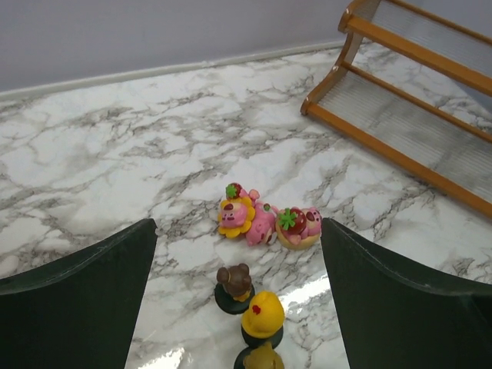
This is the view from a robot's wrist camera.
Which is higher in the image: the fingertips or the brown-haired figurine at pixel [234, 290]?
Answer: the fingertips
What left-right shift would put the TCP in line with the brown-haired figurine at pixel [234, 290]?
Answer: 0.7 centimeters left
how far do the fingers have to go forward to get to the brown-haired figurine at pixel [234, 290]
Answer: 3.6 centimeters
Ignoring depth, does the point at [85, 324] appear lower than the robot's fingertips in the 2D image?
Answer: yes
